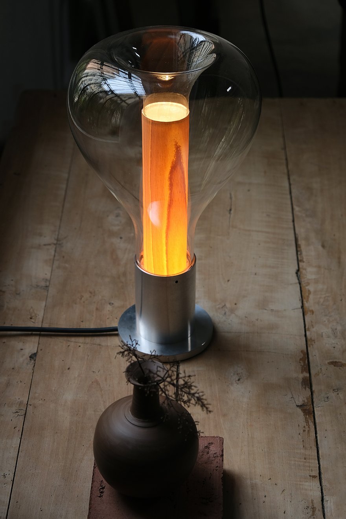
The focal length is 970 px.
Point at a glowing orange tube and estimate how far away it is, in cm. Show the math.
Location: (165, 186)
Edge pixels: (165, 103), (165, 274)
Size in the image = 274 - 103 = 171 px
Physical size ≈ 24.1 cm
Distance from the camera = focal length * physical size / size in the image = 970 * 24.1 / 171 = 136.7 cm
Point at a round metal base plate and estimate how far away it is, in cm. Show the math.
Location: (170, 348)
Edge pixels: (118, 335), (210, 339)
Size in the image = sqrt((210 - 118)^2 + (339 - 335)^2) = 92 px
Physical size ≈ 14.3 cm
Distance from the camera = focal length * physical size / size in the image = 970 * 14.3 / 92 = 150.8 cm
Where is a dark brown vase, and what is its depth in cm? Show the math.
Location: (145, 437)
Edge pixels: (144, 496), (147, 361)
Size in the image = sqrt((147 - 144)^2 + (496 - 361)^2) = 135 px
Physical size ≈ 16.7 cm
Distance from the camera = focal length * physical size / size in the image = 970 * 16.7 / 135 = 120.0 cm
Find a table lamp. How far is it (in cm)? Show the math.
Location: (163, 161)
Edge pixels: (163, 26), (166, 358)
Size in the image = sqrt((166 - 163)^2 + (358 - 26)^2) = 332 px
Physical size ≈ 46.3 cm
Distance from the camera = focal length * physical size / size in the image = 970 * 46.3 / 332 = 135.3 cm
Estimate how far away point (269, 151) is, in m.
2.02
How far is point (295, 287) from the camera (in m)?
1.64
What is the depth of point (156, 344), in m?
1.51
